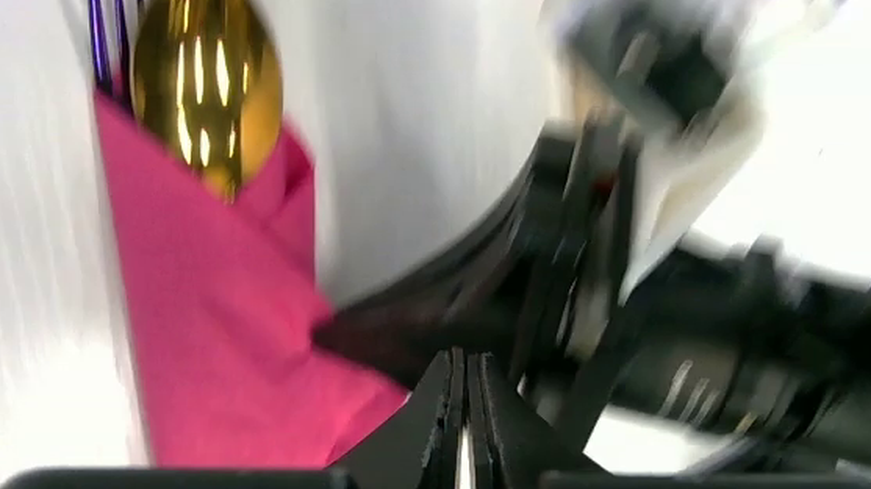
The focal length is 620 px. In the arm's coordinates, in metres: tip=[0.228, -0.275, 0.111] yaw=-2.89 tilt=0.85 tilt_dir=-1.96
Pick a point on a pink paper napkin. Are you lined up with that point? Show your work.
Pink paper napkin: at (236, 388)
Where the gripper would land if lowered vertically: (312, 297)
Offset right in the image ≈ -0.030 m
Offset up in the image ≈ -0.029 m
Image right, in the arm's axes = (cos(yaw), sin(yaw)) = (cos(-2.89), sin(-2.89)) = (-0.969, -0.249)
Image up, in the arm's axes = (-sin(yaw), cos(yaw)) = (0.249, -0.969)
Move = offset right × image right + offset up × image up = -0.030 × (-0.969, -0.249) + (-0.029) × (0.249, -0.969) = (0.022, 0.036) m
Target = tip + move = (0.228, -0.275) + (0.022, 0.036) = (0.250, -0.239) m
Length of the move = √(0.022² + 0.036²) = 0.042 m
Lined up (within 0.02 m)? 0.042 ≥ 0.02, so no
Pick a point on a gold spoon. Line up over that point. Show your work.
Gold spoon: at (205, 69)
Where the gripper would land if lowered vertically: (312, 297)
Offset right in the image ≈ -0.034 m
Offset up in the image ≈ 0.076 m
Image right, in the arm's axes = (cos(yaw), sin(yaw)) = (cos(-2.89), sin(-2.89)) = (-0.969, -0.249)
Image up, in the arm's axes = (-sin(yaw), cos(yaw)) = (0.249, -0.969)
Move = offset right × image right + offset up × image up = -0.034 × (-0.969, -0.249) + 0.076 × (0.249, -0.969) = (0.052, -0.065) m
Target = tip + move = (0.228, -0.275) + (0.052, -0.065) = (0.280, -0.340) m
Length of the move = √(0.052² + (-0.065)²) = 0.083 m
Already lined up (within 0.02 m)? 0.083 ≥ 0.02, so no
